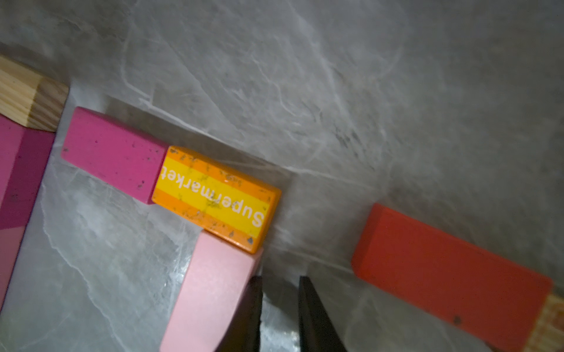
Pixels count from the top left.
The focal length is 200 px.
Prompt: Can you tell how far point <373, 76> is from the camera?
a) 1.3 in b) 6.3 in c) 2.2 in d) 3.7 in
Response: d

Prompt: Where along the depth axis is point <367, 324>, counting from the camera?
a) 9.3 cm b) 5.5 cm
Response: a

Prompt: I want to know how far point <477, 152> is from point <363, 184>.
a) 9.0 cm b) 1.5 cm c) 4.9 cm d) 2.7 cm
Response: c

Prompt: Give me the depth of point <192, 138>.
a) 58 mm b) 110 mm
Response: b

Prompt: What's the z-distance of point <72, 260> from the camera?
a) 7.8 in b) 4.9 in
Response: b

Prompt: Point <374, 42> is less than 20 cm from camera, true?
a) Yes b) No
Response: a

